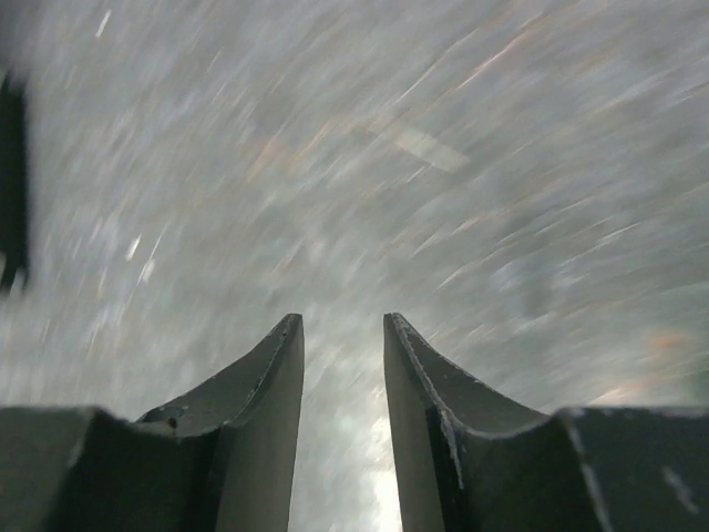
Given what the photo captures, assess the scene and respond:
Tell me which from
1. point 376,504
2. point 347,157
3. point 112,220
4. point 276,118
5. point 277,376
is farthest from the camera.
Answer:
point 112,220

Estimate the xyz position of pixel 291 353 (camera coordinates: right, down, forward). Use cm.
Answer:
(-1.5, 2.1, 11.4)

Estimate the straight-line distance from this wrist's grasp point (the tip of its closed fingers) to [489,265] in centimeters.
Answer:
13.7

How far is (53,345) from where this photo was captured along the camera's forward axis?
0.39 m

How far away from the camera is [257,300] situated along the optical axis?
1.044 feet

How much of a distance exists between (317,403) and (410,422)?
0.716 feet

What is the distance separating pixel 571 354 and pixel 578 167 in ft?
0.31

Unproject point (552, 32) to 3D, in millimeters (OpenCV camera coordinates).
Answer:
(108, -127, 261)

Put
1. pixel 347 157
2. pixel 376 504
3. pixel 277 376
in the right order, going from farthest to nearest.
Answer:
pixel 347 157 → pixel 376 504 → pixel 277 376

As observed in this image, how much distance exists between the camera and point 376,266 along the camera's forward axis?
28.7cm

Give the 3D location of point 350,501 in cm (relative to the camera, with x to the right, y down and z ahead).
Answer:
(-0.2, 13.9, 28.0)

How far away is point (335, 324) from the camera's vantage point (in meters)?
0.29

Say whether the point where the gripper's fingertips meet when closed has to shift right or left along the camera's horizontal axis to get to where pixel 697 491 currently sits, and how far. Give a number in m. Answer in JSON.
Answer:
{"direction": "right", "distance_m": 0.025}

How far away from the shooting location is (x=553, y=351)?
9.65 inches

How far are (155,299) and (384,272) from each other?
0.18 m

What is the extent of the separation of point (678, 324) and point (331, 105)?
229mm

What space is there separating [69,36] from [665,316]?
0.51 meters

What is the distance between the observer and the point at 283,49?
330mm

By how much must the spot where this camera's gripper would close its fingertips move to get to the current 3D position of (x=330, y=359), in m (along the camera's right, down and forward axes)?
(-0.011, 0.040, 0.144)

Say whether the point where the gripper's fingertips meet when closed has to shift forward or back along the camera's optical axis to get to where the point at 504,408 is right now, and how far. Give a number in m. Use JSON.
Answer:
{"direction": "back", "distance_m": 0.073}

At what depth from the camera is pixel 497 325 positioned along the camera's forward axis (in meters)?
0.26

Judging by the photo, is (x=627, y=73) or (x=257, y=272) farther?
(x=257, y=272)

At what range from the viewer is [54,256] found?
1.321 feet

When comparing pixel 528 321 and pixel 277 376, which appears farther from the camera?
pixel 528 321

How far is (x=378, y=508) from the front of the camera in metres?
0.27

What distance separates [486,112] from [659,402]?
0.564 ft

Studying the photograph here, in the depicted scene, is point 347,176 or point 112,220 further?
point 112,220
